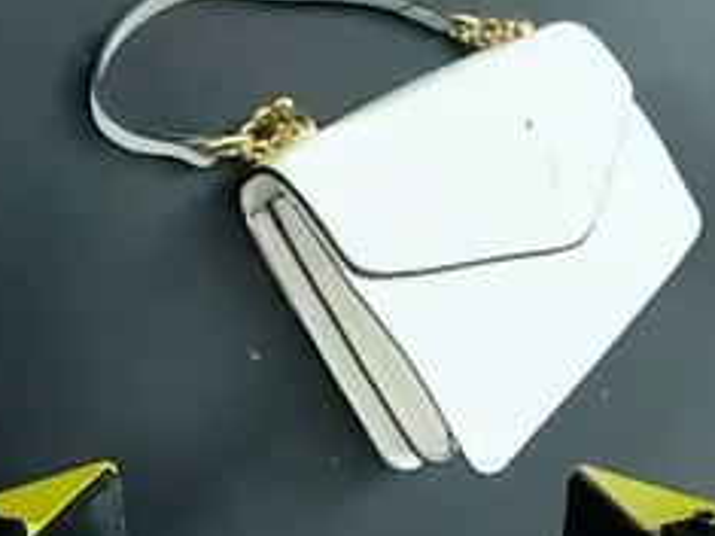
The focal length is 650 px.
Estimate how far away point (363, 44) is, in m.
0.296
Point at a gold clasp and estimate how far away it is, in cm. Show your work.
Location: (278, 123)
Edge pixels: (227, 157), (299, 112)
Size in pixels = sqrt((299 - 227)^2 + (157 - 112)^2) = 85 px
Physical size: about 3.3 cm
Distance from the camera = focal length * physical size / size in pixels = 650 * 3.3 / 85 = 25.2 cm
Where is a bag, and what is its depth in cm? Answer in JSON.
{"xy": [460, 239], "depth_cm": 22.6}
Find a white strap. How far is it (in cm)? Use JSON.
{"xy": [184, 147], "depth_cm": 24.2}
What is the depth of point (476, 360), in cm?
21.9
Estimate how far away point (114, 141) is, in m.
0.233
